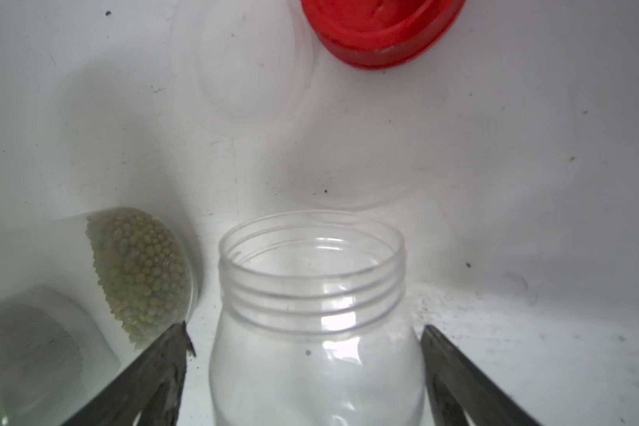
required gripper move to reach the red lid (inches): right by 1.1, up by 4.0, forward by 1.9
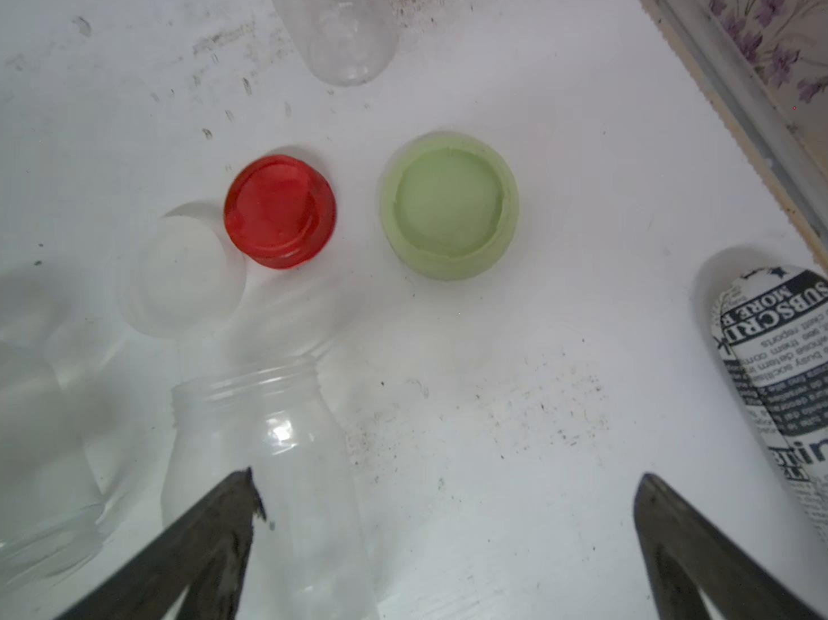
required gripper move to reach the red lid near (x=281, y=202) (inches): left by 3.7, up by 1.0, forward by 6.0
